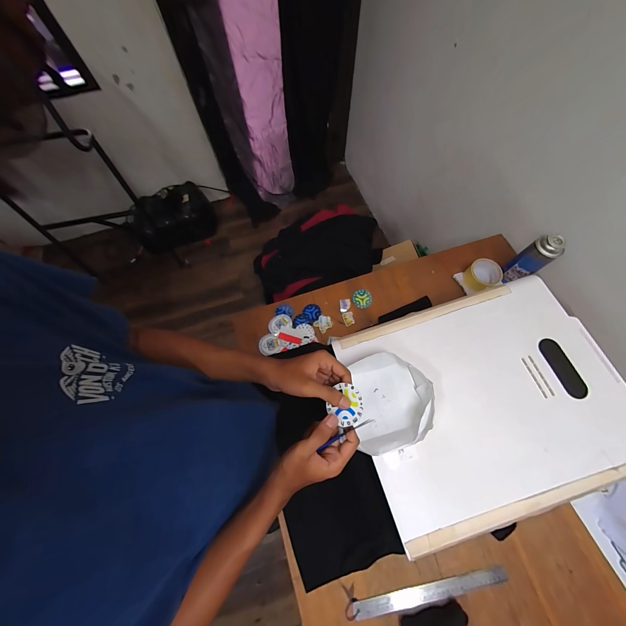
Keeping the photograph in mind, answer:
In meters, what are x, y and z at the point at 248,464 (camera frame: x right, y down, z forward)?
(-0.100, 0.235, 0.411)

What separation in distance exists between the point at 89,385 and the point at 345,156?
7.953 feet

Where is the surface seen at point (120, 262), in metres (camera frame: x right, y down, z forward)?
(-1.314, -0.347, 1.810)

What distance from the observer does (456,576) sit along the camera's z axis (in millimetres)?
554

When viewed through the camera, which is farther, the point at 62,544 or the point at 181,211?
the point at 181,211

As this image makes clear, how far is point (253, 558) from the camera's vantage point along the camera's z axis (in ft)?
3.890

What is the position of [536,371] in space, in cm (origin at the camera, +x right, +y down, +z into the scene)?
(44.9, 11.7, 53.3)

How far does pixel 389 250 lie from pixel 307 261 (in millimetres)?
524

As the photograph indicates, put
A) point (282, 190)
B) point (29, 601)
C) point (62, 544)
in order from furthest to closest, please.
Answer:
point (282, 190) → point (62, 544) → point (29, 601)

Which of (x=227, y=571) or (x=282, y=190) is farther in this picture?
(x=282, y=190)

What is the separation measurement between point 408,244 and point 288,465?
3.875 ft

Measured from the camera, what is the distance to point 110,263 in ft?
5.941

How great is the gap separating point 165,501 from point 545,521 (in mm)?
764

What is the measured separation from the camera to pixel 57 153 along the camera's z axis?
49.96 inches

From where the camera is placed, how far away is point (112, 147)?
1376mm

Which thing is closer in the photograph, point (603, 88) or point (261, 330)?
point (261, 330)

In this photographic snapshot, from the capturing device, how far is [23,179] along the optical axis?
1.382m

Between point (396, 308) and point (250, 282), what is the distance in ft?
3.893

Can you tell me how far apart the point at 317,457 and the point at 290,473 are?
1.60 inches

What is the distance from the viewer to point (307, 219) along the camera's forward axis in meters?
1.067

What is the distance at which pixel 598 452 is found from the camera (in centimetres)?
47.6

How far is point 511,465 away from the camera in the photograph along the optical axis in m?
0.481

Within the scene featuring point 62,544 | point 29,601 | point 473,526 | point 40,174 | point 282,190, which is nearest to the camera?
point 29,601
